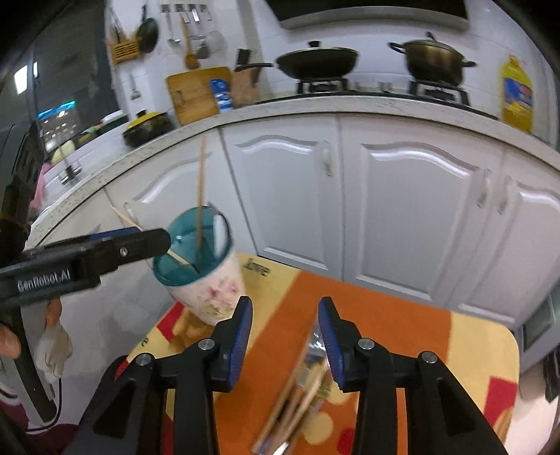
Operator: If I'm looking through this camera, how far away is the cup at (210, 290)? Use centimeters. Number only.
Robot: 24.7
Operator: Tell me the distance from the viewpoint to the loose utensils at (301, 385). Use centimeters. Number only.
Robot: 22.0
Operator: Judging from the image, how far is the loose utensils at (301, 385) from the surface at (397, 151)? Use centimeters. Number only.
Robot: 53.4
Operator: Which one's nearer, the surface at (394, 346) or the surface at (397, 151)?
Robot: surface at (394, 346)
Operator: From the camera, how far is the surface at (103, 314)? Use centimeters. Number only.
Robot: 48.2
